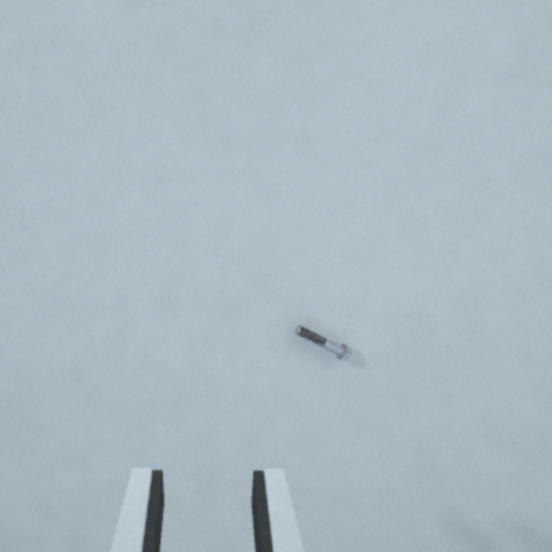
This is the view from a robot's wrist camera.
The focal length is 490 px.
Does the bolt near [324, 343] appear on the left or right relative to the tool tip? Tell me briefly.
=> The bolt near [324, 343]? right.
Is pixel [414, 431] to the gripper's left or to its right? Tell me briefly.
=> Right!
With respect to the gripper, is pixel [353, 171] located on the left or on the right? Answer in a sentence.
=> Pretty sure it's right.
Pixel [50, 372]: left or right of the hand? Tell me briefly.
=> Left, no doubt.
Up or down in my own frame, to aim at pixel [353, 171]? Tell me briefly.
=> Up, as the camera sees it.
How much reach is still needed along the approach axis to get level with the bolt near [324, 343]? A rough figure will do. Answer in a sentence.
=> That'd be 0.08 meters.
